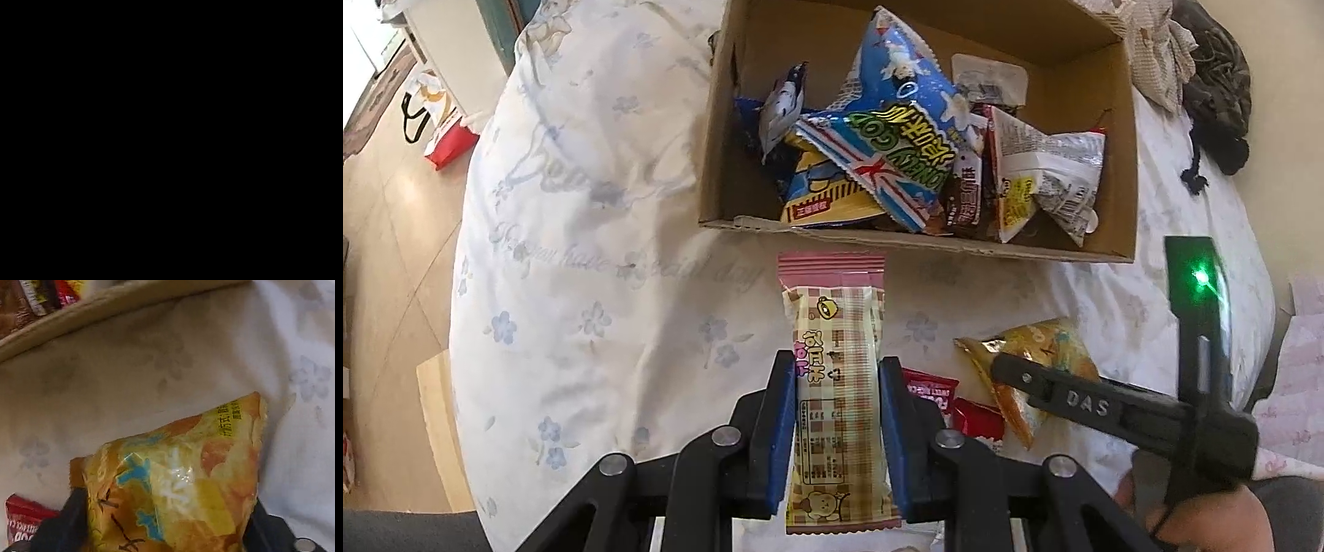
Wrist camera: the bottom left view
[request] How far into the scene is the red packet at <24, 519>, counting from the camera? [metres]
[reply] That's 0.134 metres.
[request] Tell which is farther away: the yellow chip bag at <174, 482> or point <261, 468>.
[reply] Point <261, 468>.
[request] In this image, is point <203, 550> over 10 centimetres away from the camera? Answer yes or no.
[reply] No.
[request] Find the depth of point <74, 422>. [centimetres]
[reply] Roughly 14.2 centimetres from the viewpoint.
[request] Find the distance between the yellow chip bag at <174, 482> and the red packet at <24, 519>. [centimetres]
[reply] My estimate is 10.5 centimetres.
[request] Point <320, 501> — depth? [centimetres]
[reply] About 10.4 centimetres.
